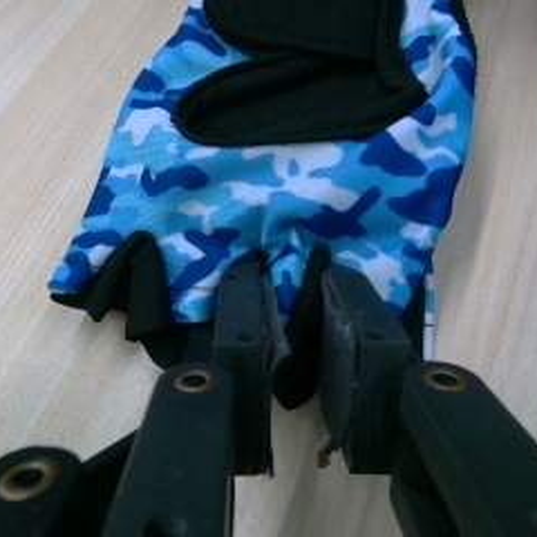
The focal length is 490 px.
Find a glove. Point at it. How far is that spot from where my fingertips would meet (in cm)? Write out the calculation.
Where the fingertips would meet: at (292, 300), depth ≈ 11.4 cm
Glove: at (287, 151), depth ≈ 9.7 cm
Forward = object depth − fingertip depth = 9.7 − 11.4 = -1.7 cm
Right of the fingertips ≈ -0.2 cm
Down from the fingertips ≈ -3.1 cm
Total distance = √(forward² + right² + down²) = √((-1.7)² + (-0.2)² + (-3.1)²) = 3.5 cm
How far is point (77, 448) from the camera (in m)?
0.112
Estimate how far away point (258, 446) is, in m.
0.073
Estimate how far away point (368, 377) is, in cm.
7.1
